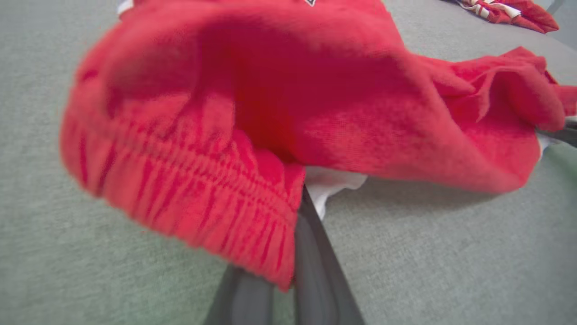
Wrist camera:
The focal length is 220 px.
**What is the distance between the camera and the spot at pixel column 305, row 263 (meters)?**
0.061m.

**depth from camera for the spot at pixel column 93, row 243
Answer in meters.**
0.091m.

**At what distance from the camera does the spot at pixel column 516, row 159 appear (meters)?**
0.134m.

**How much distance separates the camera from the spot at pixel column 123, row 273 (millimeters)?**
88mm.

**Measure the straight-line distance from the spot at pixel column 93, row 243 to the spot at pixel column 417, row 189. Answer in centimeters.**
16.1cm.

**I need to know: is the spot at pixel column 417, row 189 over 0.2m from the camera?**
No.

